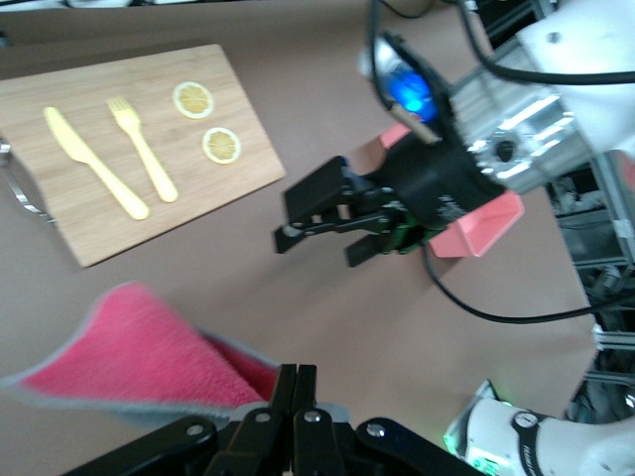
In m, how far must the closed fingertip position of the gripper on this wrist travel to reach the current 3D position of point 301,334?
0.49

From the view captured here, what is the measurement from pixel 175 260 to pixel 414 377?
0.52 meters

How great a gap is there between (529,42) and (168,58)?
20.81 inches

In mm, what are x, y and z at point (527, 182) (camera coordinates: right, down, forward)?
(153, -44, 284)

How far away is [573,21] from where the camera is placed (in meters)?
0.23

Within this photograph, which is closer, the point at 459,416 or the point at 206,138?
the point at 206,138

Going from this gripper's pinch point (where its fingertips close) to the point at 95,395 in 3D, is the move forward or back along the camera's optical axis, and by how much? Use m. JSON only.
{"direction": "forward", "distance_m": 0.078}

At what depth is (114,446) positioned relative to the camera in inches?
18.69

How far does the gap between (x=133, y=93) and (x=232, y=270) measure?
29.4 centimetres

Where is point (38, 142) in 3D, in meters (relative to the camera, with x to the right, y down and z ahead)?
(-0.351, -0.124, 0.473)

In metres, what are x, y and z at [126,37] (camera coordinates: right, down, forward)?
(-0.290, -0.306, 0.569)

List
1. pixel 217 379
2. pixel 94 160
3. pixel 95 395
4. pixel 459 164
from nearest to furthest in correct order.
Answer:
pixel 217 379 < pixel 95 395 < pixel 459 164 < pixel 94 160

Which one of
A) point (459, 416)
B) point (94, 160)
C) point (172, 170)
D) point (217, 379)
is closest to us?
point (217, 379)

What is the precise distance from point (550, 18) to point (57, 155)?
538mm

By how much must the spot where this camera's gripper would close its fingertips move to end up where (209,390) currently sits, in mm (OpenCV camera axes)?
(-48, 16, 37)

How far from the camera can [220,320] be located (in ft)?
1.89

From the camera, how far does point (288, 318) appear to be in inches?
25.15

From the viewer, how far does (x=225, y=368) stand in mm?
224

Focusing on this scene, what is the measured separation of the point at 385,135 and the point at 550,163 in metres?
0.61

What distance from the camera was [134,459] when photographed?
9.6 cm

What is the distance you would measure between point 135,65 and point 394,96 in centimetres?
44.5

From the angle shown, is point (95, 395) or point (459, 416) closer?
point (95, 395)

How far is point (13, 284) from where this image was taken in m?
0.45

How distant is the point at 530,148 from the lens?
0.27 m

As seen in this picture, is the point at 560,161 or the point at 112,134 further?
the point at 112,134

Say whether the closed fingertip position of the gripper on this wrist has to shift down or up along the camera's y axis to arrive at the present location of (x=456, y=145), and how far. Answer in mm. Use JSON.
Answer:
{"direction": "up", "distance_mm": 138}

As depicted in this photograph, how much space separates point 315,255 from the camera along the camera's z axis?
2.263 ft
